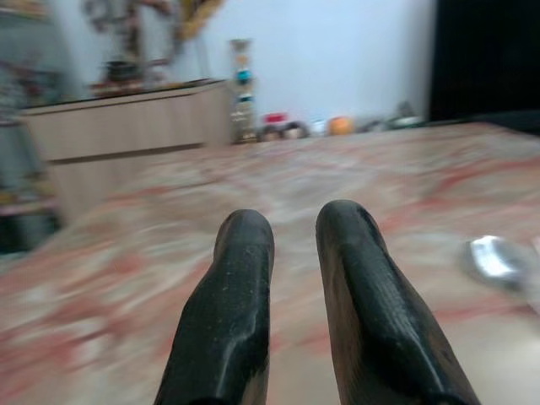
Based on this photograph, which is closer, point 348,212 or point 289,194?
point 348,212

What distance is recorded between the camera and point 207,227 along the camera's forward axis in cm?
46.2

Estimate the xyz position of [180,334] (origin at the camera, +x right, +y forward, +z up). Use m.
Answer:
(-0.016, 0.061, -0.023)

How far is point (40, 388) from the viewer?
239 millimetres

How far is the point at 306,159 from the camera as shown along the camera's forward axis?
2.570ft

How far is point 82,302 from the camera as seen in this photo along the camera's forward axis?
32.8 centimetres

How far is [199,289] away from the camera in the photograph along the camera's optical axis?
0.223ft

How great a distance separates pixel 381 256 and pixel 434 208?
423 millimetres

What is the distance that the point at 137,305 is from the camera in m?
0.317

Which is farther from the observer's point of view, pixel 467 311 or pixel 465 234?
pixel 465 234

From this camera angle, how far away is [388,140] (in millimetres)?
877

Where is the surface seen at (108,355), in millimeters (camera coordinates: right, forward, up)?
(-124, 261, -116)

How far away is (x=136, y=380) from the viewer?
0.774 ft

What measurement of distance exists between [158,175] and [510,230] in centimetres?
69.0

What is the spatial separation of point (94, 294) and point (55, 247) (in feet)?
0.528

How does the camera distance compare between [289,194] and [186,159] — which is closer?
[289,194]

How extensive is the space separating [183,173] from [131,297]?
0.501m

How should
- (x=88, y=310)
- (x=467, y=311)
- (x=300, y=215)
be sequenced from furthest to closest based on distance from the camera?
(x=300, y=215), (x=88, y=310), (x=467, y=311)

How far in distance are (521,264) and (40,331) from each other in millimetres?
422

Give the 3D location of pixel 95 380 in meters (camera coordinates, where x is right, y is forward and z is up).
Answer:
(-0.123, 0.239, -0.124)

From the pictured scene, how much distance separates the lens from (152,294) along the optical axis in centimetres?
33.0

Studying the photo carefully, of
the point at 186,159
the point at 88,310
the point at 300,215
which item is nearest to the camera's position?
the point at 88,310

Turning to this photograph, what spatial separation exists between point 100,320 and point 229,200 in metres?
0.283
